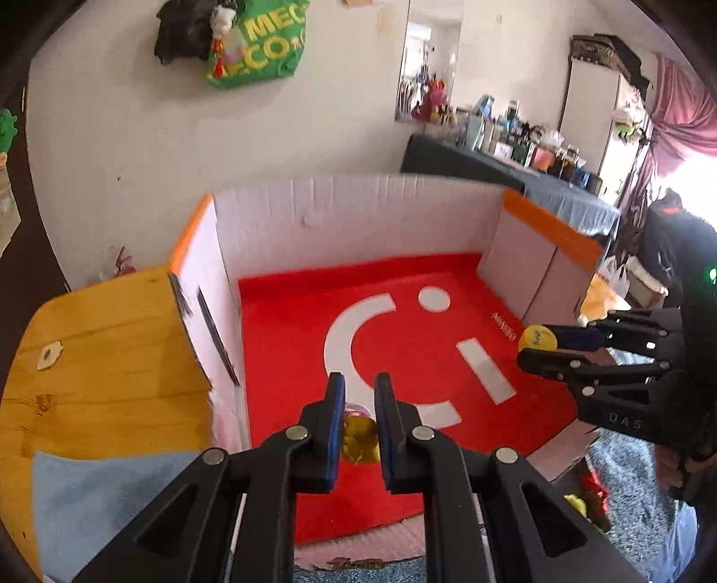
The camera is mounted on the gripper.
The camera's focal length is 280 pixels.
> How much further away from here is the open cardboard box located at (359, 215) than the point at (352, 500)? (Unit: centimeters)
11.4 cm
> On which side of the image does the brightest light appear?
The brightest light appears on the right side of the image, beside the pink curtain.
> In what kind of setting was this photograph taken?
A cluttered indoor room
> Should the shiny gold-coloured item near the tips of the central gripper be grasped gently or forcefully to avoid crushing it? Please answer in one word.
Gently
